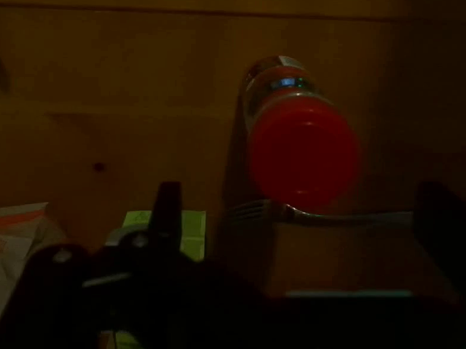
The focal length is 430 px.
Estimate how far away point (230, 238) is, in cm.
39.8
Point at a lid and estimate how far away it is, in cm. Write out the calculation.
Pixel: (302, 142)
Opposite edges: (265, 109), (337, 196)
Span in the image = √((337 - 265)² + (196 - 109)²) = 113 px
Physical span ≈ 5.5 cm
Distance from the camera = focal length × physical span / span in the image = 430 × 5.5 / 113 = 20.9 cm
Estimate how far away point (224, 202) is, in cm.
38.3
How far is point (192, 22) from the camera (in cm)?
32.1
